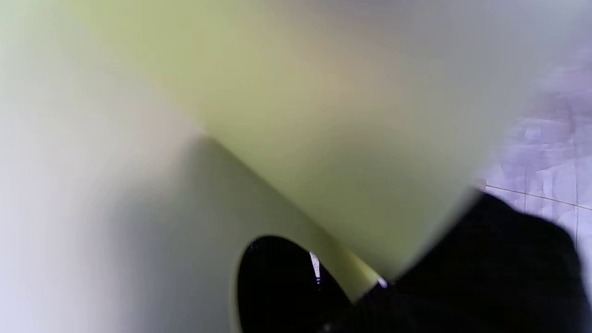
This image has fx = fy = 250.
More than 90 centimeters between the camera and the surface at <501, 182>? No.
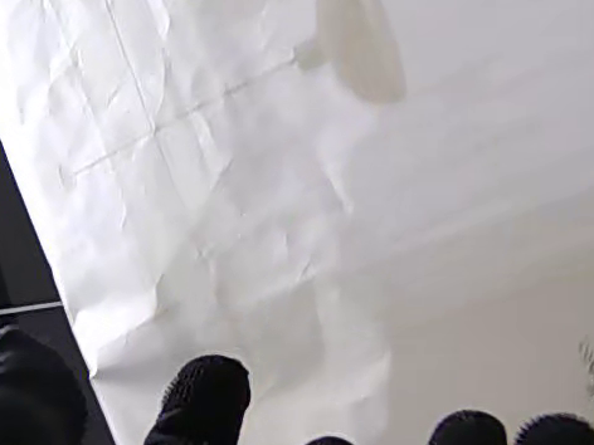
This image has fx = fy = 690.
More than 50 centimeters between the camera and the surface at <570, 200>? Yes.
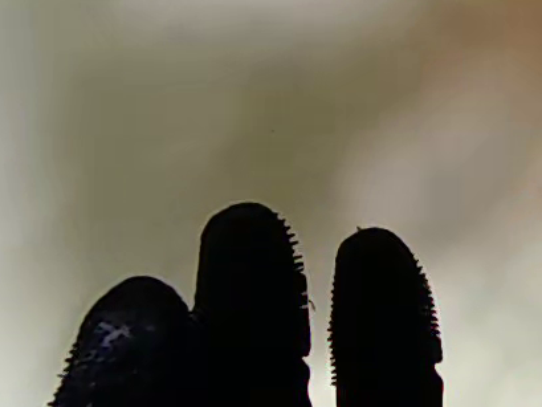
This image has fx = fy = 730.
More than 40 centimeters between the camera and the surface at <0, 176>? No.
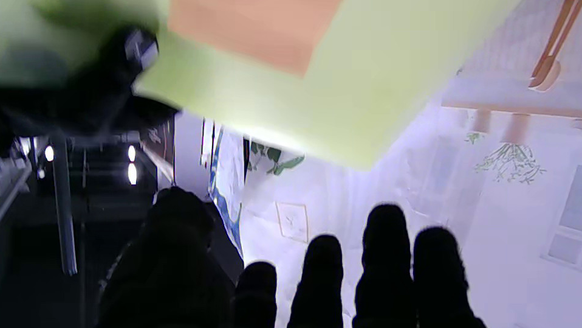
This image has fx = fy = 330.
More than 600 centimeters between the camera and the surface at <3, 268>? No.
